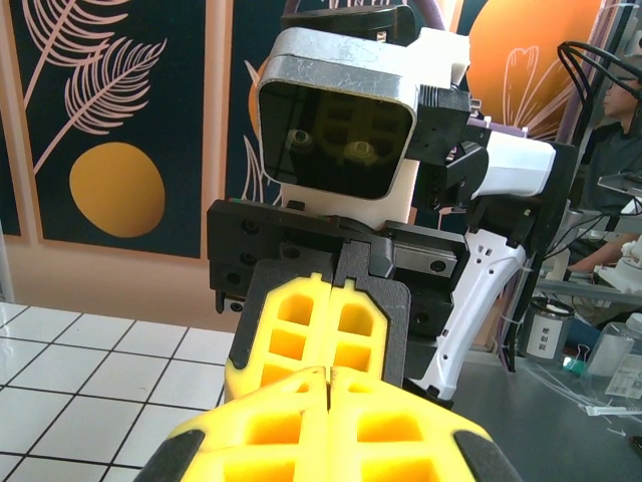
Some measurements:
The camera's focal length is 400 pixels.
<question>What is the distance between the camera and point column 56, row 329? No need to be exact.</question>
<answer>69 cm</answer>
